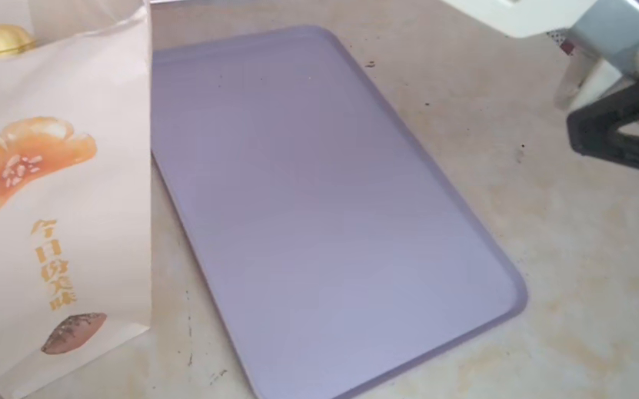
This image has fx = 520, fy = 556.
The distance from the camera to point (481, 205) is 55.5 centimetres.
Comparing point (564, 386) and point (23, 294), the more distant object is point (564, 386).
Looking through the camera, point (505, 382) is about 45.1 centimetres away.
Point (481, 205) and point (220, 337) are 29.7 centimetres apart.
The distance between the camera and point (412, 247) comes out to 49.5 centimetres.
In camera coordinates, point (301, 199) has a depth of 49.0 centimetres.
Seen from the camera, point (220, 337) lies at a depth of 39.7 centimetres.
